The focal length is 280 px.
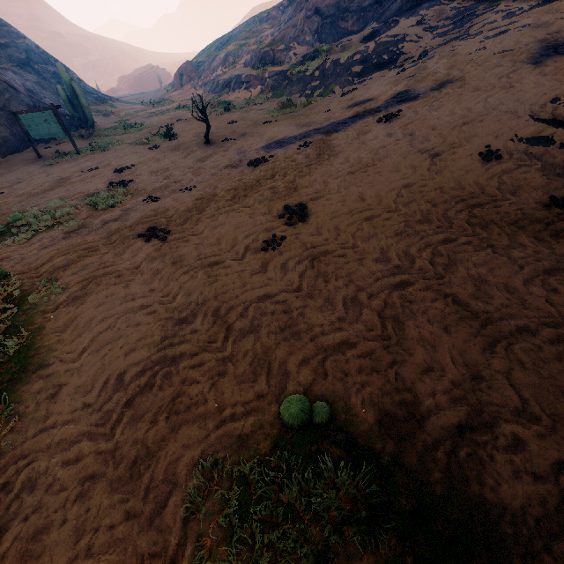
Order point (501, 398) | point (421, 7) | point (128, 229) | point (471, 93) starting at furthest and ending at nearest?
1. point (421, 7)
2. point (471, 93)
3. point (128, 229)
4. point (501, 398)

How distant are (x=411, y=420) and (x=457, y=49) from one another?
1397cm

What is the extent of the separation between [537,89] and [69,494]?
37.6 ft

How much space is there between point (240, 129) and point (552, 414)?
14.9 metres

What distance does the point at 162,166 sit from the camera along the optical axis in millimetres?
10469

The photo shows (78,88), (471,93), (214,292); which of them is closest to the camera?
(214,292)

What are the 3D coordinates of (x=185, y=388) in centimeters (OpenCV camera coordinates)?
(-108, 119, 315)

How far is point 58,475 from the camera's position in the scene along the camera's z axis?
2604 millimetres

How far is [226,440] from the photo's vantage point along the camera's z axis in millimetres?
2674

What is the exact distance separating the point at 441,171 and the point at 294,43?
2535cm

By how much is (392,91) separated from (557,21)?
15.7ft

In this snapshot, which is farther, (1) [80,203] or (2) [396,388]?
(1) [80,203]

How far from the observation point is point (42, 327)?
4.29m

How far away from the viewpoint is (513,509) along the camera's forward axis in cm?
203

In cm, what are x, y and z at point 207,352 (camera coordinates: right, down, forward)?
(-93, 88, 351)

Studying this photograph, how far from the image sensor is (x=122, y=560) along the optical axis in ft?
6.86

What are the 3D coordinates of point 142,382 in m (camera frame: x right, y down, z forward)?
(-1.63, 1.18, 3.29)

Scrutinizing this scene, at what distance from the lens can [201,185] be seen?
8.18 metres

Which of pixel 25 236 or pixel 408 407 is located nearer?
pixel 408 407

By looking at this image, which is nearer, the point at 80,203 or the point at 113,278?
the point at 113,278

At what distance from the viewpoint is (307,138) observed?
973 centimetres

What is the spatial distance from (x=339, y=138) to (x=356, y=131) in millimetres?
577

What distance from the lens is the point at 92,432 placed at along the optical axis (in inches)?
114
